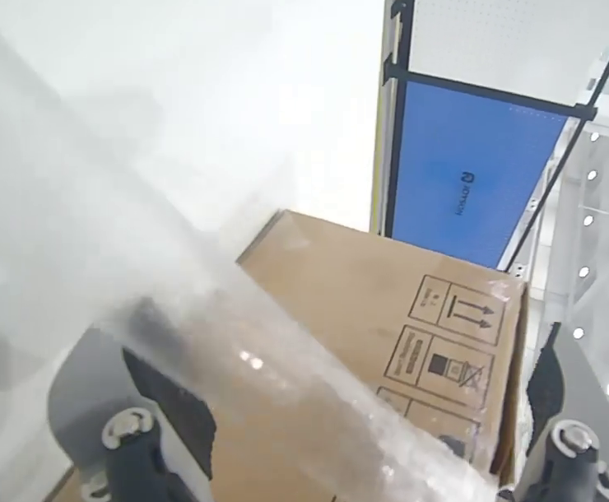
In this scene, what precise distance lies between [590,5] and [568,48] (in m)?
0.20

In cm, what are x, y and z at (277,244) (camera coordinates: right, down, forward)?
(-1.6, -0.3, 24.9)

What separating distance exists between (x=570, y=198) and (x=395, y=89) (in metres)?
5.50

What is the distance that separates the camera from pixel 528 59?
1.97 meters

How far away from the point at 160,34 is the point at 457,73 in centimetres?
238.6

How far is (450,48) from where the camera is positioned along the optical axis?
2.13m

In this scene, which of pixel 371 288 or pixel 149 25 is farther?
pixel 371 288

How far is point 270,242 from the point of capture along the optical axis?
251 millimetres

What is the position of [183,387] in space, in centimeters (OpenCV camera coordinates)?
(-3.2, 3.6, 10.4)

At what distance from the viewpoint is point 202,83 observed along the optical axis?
0.620 ft

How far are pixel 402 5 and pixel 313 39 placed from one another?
2.21 metres

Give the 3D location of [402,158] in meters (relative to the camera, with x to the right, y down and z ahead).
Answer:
(0.677, -0.635, 2.747)

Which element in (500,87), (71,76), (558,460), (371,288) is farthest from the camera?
(500,87)

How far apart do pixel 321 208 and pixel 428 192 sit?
8.733ft

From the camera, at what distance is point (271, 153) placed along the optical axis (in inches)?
10.11

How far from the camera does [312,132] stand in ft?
0.99

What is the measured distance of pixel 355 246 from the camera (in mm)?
242

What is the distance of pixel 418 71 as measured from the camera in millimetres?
2291

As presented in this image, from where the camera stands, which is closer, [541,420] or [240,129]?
[541,420]

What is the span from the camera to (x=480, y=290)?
21.1cm

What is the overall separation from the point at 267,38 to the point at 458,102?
237.6 centimetres

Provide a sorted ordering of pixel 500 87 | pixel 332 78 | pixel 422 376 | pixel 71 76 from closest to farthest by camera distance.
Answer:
pixel 71 76
pixel 422 376
pixel 332 78
pixel 500 87

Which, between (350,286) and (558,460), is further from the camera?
(350,286)
